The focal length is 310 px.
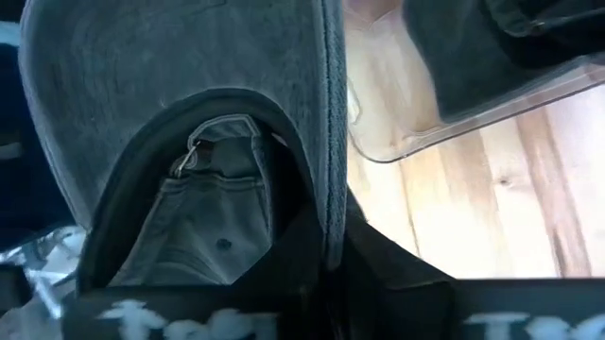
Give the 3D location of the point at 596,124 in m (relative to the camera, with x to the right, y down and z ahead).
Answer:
(0.255, -0.038, 0.262)

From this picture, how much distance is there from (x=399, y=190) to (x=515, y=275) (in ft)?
0.482

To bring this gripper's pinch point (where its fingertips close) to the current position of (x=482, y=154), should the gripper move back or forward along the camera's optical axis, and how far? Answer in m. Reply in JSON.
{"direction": "forward", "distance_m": 0.207}

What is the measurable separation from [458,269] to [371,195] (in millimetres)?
131

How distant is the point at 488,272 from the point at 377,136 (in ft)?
0.640

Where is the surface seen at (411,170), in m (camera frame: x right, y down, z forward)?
(0.130, 0.002, 0.362)

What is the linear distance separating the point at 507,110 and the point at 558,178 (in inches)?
3.07

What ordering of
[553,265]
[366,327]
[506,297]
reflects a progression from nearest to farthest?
[506,297], [366,327], [553,265]

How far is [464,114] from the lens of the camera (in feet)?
1.037

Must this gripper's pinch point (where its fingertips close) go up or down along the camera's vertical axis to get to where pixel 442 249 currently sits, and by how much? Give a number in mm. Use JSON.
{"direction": "down", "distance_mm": 77}

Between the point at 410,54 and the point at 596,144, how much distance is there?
188mm

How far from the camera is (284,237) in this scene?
3.04 inches

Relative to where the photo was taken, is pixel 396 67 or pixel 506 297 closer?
pixel 506 297

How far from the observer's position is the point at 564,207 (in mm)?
284

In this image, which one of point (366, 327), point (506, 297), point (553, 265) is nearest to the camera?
point (506, 297)

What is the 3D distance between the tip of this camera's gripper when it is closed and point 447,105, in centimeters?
27.4

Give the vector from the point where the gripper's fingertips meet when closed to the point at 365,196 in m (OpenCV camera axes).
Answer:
(0.074, 0.019, 0.295)

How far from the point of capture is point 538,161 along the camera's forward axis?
0.290 metres

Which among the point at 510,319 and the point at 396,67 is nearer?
the point at 510,319

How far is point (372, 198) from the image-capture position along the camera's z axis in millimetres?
398

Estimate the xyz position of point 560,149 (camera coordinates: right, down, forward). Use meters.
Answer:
(0.238, -0.017, 0.279)

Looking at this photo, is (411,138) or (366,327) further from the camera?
(411,138)

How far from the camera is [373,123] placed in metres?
0.379

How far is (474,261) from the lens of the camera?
1.113 ft

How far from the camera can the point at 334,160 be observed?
7.9 cm

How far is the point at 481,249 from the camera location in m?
0.333

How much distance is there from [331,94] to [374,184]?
12.99 inches
